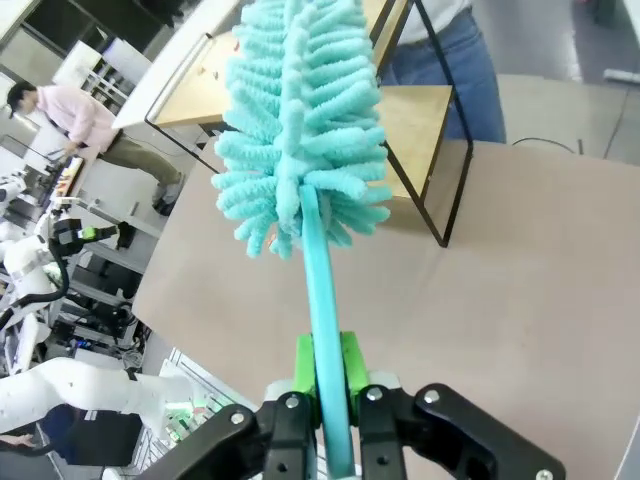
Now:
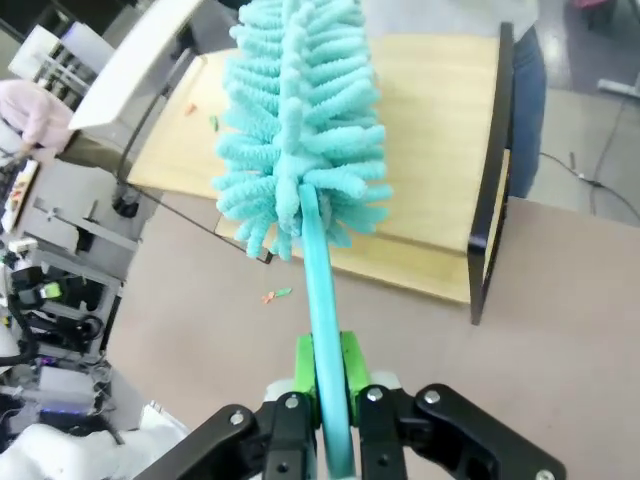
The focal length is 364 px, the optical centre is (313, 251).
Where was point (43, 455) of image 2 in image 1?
[59, 376]
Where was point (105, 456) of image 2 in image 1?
[116, 389]
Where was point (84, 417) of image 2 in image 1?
hidden
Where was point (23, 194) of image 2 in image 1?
[68, 186]
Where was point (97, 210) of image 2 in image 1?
[138, 210]
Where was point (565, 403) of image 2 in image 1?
[534, 318]
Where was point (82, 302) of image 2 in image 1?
[119, 289]
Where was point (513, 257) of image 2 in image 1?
[480, 191]
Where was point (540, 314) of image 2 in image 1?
[505, 237]
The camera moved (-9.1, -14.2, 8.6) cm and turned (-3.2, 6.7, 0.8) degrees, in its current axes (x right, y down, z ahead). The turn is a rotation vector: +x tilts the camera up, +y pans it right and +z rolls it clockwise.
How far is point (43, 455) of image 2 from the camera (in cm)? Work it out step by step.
Match in image 1: (59, 376)
Lens distortion: too large to triangulate
Depth ≈ 45.5 cm
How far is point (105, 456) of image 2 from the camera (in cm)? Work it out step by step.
Match in image 1: (116, 389)
Lens distortion: too large to triangulate
Depth ≈ 56.0 cm
